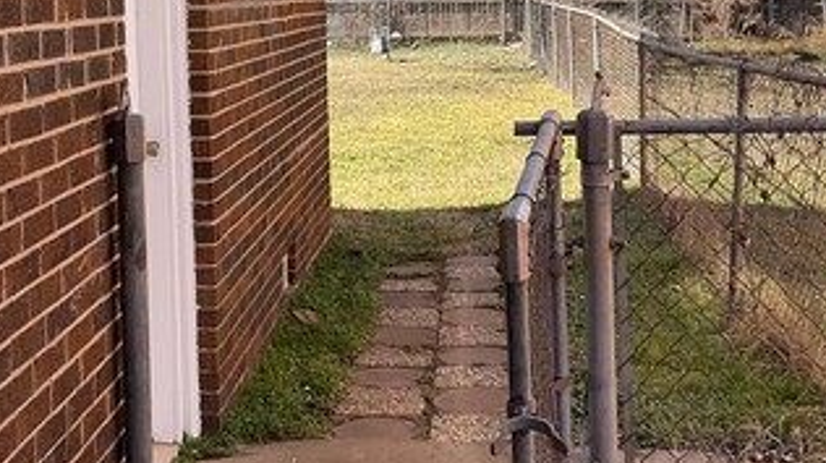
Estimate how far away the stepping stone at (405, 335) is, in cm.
599.6
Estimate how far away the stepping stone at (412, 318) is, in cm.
637.1
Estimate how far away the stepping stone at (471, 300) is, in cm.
667.0
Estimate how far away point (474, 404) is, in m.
5.02
